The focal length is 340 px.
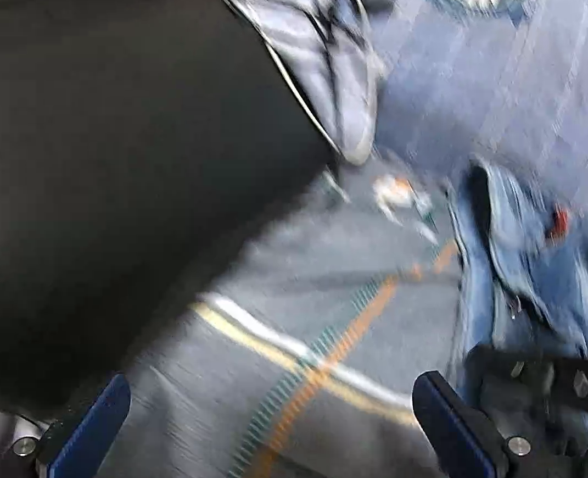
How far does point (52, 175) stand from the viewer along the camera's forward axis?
125 mm

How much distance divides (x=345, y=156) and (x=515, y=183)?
0.233 m

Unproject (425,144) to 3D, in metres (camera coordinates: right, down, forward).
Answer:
(0.166, -0.121, 0.394)

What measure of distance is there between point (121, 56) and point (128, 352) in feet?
0.564

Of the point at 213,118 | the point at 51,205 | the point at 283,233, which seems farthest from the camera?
the point at 283,233

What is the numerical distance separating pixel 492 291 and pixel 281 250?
169mm

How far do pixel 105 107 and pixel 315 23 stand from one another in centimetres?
23.8

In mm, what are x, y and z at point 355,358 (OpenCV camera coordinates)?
(31, 59, 159)

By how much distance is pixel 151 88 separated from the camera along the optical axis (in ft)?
0.573

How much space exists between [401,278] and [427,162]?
24.5cm

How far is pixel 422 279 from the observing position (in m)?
0.216

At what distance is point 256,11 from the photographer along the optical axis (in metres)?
0.276

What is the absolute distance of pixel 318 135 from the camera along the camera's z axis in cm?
30.2

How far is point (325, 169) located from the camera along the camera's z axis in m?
0.320

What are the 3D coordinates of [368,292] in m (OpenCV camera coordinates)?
(0.046, 0.032, 0.203)

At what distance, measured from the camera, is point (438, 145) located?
0.387 metres

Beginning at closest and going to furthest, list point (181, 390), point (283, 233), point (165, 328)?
point (181, 390) < point (165, 328) < point (283, 233)

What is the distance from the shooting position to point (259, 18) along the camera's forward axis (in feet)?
0.902

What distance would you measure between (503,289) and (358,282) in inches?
5.44

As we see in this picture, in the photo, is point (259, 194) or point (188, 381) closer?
point (188, 381)

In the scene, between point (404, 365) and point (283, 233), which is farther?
point (283, 233)

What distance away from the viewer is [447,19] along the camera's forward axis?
0.328 m

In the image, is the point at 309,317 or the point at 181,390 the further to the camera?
the point at 309,317
